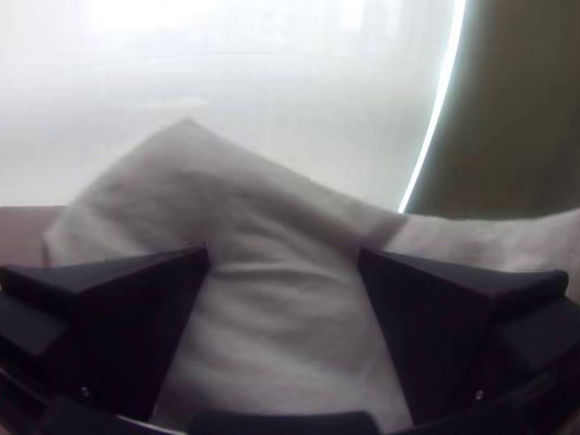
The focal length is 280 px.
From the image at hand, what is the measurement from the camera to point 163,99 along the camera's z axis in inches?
16.40

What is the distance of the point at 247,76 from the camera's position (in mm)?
426

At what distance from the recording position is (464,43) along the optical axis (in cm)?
43.0

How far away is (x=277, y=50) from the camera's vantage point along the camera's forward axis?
15.96 inches

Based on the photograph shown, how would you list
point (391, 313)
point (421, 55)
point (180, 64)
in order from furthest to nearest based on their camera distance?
point (421, 55), point (180, 64), point (391, 313)

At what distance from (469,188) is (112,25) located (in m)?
1.008

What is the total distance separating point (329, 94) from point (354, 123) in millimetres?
85

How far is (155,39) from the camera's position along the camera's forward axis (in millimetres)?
346

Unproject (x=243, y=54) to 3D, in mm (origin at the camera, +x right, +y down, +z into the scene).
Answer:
(-78, -270, 400)

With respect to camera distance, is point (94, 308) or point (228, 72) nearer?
point (94, 308)

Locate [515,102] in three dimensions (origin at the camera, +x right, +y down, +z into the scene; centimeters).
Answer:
(66.6, -30.7, 55.2)

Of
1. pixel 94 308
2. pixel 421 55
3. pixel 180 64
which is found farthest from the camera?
pixel 421 55

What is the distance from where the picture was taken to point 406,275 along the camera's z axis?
0.253 feet

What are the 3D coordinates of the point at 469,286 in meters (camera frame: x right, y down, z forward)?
(0.040, 0.017, 0.052)

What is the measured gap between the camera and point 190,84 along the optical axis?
1.355ft

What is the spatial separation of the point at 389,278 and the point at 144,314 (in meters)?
0.077

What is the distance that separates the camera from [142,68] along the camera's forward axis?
0.372 metres

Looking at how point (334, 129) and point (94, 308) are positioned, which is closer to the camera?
point (94, 308)

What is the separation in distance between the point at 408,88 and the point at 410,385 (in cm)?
57.0

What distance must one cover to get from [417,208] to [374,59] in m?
0.466

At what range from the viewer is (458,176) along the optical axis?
70.5 cm

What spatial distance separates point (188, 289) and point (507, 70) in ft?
2.764

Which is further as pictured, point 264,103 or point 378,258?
point 264,103
